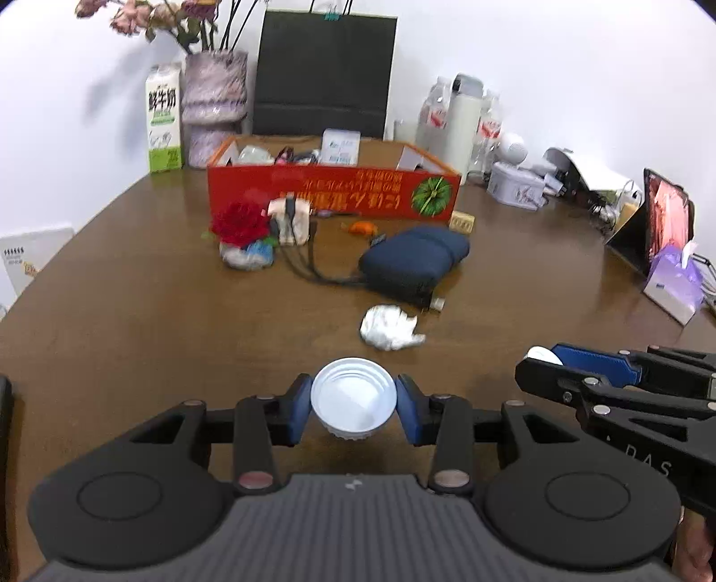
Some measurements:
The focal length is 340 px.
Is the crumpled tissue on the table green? No, it's white.
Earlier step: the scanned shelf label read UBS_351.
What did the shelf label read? The shelf label read UBS_351.
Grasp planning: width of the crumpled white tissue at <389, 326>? around 4.3cm
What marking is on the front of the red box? It has gold-coloured characters and a green leafy design.
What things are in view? A table holds a vase of flowers, a carton, a black bag, a red box, a dark blue pouch, a red flower, cables, bottles and a crumpled tissue, with a gripper holding a round white object.
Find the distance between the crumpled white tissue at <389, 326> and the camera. around 23.3cm
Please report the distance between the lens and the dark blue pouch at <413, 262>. around 27.7cm
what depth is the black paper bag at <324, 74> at around 52.0cm
